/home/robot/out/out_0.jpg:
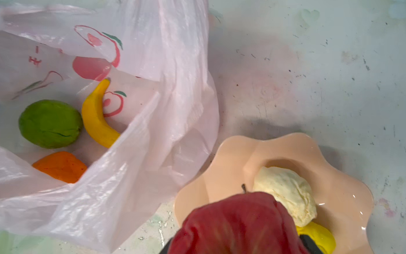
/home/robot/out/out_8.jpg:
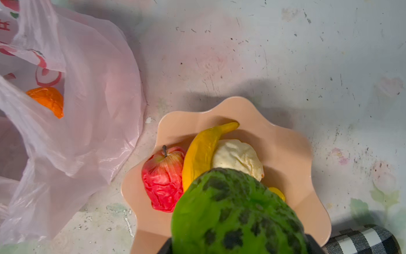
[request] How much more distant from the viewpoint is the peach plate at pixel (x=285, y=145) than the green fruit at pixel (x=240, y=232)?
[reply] 0.174 m
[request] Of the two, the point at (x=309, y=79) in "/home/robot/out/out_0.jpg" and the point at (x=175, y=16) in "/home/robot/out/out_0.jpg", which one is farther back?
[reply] the point at (x=309, y=79) in "/home/robot/out/out_0.jpg"
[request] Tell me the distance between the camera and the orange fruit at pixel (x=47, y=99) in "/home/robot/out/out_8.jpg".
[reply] 0.337 m
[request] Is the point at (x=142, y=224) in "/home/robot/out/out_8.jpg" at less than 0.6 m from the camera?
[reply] yep
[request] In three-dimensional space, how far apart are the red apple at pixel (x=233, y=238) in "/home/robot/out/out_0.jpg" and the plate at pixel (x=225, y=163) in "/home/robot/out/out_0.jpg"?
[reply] 0.201 m
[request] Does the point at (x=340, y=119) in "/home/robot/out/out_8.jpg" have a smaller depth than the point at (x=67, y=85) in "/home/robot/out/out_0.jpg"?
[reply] yep
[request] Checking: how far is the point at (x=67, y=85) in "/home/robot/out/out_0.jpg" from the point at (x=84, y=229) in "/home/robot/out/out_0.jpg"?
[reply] 0.323 m
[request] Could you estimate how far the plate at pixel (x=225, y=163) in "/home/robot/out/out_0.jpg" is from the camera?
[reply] 0.268 m
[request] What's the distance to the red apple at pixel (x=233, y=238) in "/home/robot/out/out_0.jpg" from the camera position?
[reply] 0.069 m
